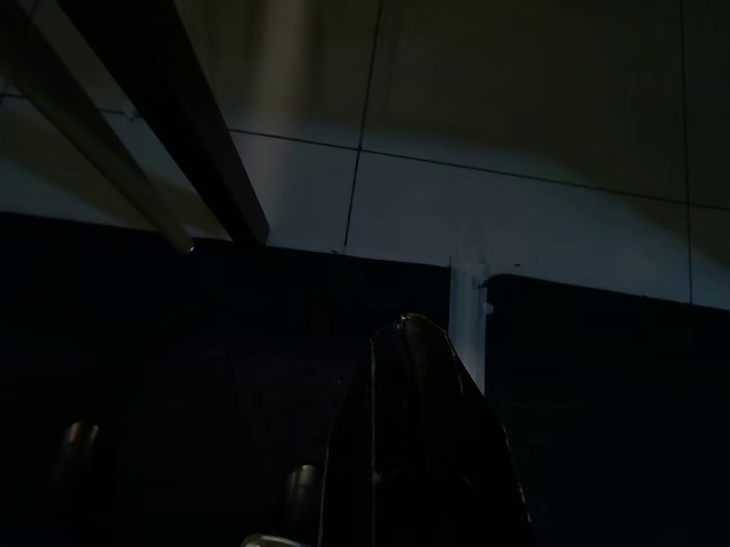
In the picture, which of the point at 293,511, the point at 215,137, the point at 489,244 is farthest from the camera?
the point at 489,244

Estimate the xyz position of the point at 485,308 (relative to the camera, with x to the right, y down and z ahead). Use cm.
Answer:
(17.9, 6.6, 69.5)

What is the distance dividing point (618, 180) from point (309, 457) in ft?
2.24

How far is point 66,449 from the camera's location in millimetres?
599

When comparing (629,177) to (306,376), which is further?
(629,177)

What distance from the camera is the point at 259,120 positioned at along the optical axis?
759 millimetres

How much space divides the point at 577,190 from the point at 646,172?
0.14 m

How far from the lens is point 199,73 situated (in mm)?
348

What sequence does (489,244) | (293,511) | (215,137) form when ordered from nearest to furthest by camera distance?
(215,137) < (293,511) < (489,244)

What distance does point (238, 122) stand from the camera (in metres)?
0.75

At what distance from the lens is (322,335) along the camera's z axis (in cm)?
66.8

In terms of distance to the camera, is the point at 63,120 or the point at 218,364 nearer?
the point at 63,120

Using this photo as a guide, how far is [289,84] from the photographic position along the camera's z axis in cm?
78.2

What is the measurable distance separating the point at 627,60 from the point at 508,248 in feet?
1.49

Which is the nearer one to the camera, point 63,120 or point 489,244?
point 63,120

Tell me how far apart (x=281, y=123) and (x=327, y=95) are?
9.6 cm

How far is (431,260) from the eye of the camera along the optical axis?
2.326ft

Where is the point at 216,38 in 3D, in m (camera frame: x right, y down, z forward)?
(-0.259, -0.390, 0.792)

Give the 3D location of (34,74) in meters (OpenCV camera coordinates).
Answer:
(-0.274, -0.156, 0.380)

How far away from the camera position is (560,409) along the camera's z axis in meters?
0.67

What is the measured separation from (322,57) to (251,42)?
12.4cm

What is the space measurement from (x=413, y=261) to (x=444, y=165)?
0.582 ft

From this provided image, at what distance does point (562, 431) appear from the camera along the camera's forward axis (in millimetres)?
662
